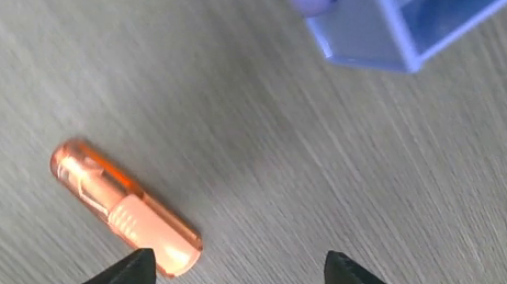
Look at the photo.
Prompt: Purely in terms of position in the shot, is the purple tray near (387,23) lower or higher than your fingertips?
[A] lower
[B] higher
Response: [B]

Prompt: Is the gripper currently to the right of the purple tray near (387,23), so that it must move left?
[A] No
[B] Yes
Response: [A]

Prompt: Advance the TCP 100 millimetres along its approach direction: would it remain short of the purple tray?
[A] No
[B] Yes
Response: [A]

